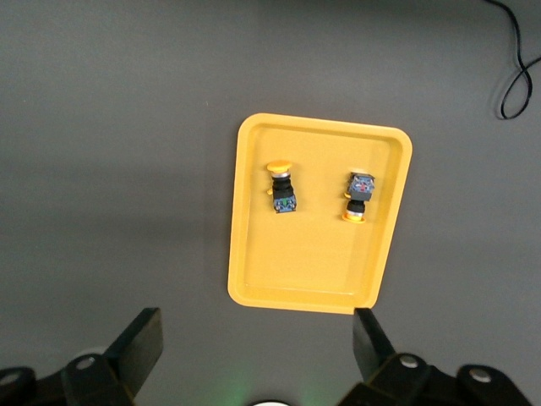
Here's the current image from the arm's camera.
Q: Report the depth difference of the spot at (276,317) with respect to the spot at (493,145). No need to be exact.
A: 10 centimetres
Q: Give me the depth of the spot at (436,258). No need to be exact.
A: 59 centimetres
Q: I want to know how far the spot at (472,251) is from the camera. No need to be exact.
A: 58 centimetres
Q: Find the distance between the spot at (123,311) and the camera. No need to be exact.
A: 62 centimetres
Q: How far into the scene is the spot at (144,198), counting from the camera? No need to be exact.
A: 55 centimetres
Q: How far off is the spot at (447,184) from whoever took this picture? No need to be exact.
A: 54 centimetres
